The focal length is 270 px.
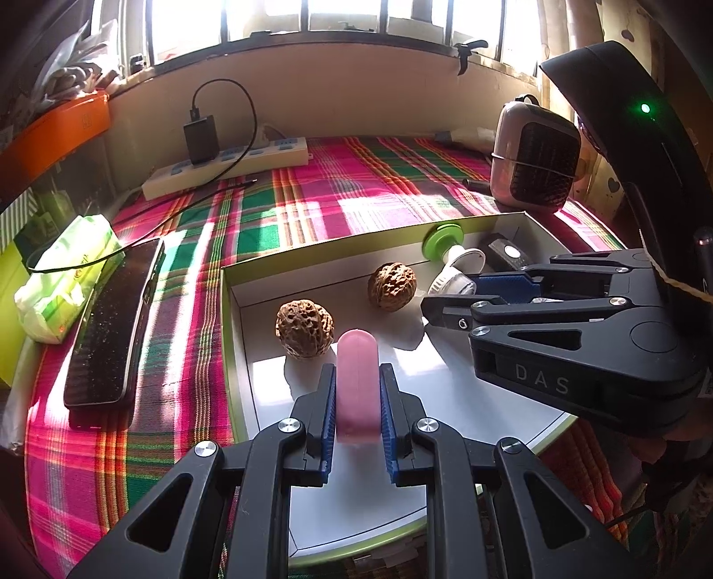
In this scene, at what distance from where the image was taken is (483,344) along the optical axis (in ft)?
0.28

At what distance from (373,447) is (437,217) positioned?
21.5 cm

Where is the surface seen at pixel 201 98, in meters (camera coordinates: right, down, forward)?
(-0.263, -0.346, 0.313)

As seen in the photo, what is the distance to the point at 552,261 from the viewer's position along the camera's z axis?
0.445ft

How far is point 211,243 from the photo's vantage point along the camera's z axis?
8.47 inches

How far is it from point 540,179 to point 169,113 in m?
0.57

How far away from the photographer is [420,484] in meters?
0.06

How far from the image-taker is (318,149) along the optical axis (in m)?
0.40

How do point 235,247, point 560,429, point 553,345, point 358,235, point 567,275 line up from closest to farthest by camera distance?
1. point 553,345
2. point 560,429
3. point 567,275
4. point 358,235
5. point 235,247

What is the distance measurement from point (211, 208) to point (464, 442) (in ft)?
1.01

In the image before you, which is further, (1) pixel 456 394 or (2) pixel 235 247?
(2) pixel 235 247

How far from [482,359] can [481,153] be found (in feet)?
1.60

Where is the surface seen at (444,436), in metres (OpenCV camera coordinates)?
(0.026, 0.039, 0.071)

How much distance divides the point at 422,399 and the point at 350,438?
0.158ft

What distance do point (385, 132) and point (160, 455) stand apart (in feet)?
1.88

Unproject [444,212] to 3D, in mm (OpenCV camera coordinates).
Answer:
(90, -91, 258)

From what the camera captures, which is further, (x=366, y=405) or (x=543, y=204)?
(x=543, y=204)

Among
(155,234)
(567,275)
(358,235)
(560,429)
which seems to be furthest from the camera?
(155,234)

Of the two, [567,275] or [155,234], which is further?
[155,234]

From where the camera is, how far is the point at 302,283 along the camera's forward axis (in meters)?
0.17

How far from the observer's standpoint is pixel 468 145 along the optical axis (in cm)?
42.0

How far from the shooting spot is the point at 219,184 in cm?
30.8

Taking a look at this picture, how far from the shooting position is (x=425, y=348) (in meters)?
0.15
